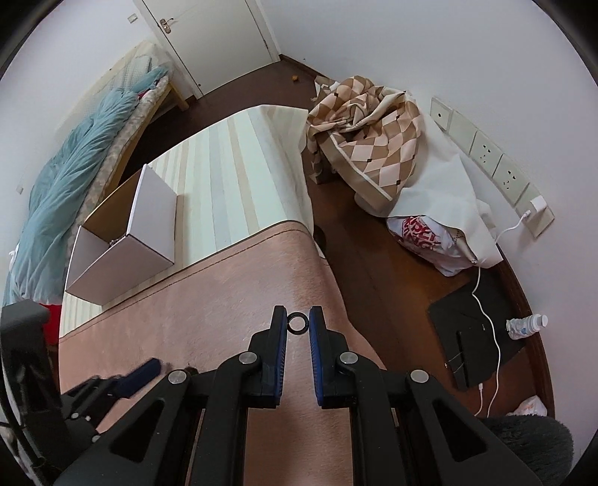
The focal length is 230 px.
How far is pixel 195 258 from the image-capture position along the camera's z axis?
0.23 meters

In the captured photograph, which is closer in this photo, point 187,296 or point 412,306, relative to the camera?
point 187,296

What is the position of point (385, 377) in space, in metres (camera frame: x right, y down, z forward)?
(0.030, 0.042, 0.067)

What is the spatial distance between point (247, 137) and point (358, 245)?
0.47 meters

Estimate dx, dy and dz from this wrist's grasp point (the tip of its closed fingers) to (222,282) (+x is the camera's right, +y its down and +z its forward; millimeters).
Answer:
(-70, -11, 76)

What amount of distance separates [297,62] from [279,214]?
1913mm

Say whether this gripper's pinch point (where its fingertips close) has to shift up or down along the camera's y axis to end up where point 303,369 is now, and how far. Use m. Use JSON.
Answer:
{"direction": "down", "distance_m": 0.047}

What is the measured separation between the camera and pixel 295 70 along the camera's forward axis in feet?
4.80

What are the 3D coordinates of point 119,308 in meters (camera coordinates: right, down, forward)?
(-0.238, 0.073, 0.235)

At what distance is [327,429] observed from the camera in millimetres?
127

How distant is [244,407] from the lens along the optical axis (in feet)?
0.19

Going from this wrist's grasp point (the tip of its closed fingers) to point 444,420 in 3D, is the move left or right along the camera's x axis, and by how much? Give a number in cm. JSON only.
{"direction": "right", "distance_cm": 4.3}

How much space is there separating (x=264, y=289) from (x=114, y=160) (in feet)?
3.15

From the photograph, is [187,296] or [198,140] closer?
[187,296]

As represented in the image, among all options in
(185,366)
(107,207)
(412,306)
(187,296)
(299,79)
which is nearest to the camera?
(185,366)

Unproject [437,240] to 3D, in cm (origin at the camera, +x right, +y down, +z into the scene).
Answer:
(29.8, -2.9, 42.4)

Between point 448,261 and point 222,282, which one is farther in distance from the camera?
point 448,261

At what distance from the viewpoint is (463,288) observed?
50.2 centimetres

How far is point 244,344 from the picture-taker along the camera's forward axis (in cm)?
17.3

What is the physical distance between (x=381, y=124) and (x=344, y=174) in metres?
0.19

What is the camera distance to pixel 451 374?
42.9cm

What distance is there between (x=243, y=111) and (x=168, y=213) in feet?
0.78

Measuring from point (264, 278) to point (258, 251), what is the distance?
0.03m

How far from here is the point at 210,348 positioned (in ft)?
0.58

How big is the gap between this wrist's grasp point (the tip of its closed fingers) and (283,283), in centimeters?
6.0

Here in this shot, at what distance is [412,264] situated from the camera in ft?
1.94

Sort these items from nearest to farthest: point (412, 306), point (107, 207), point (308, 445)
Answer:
point (308, 445)
point (107, 207)
point (412, 306)
